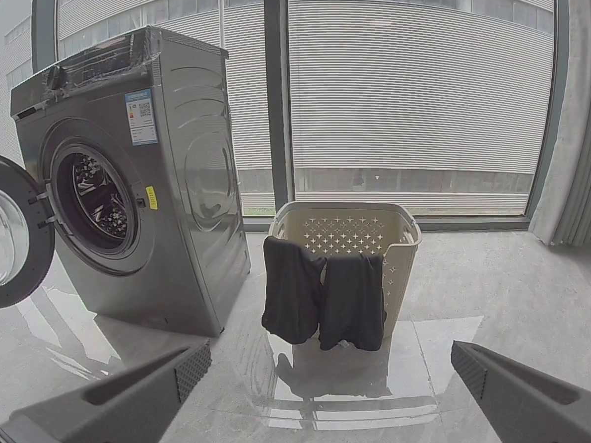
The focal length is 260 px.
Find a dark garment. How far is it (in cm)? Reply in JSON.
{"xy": [292, 306], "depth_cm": 58.2}
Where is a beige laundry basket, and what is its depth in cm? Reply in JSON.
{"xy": [328, 229], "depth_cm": 83.6}
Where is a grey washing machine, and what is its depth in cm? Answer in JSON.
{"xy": [123, 128], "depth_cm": 44.4}
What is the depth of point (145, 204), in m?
0.528
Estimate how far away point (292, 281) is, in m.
0.581
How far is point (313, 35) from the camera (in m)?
1.018
